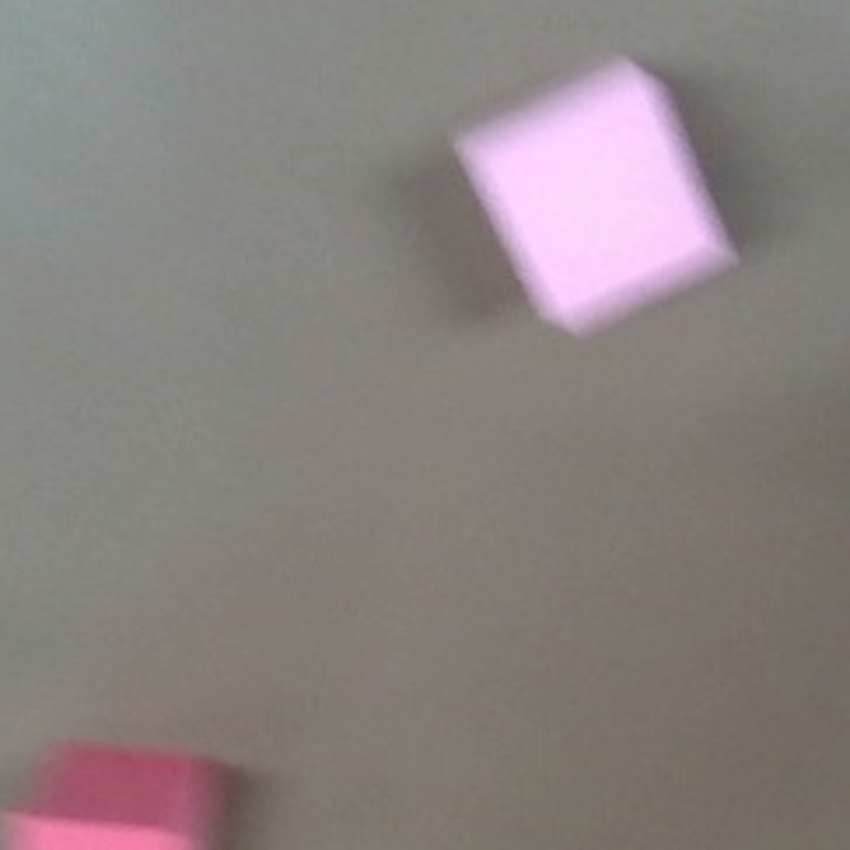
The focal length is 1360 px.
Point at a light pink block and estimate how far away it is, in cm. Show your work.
Pixel: (589, 183)
Edge pixels: (549, 96), (647, 297)
Apparent size = sqrt((647 - 549)**2 + (297 - 96)**2) = 224 px
True size ~ 6.9 cm
Distance = focal length * true size / apparent size = 1360 * 6.9 / 224 = 41.9 cm
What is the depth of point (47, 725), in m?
0.55
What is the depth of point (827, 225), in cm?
48.8
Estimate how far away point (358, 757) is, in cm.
55.9
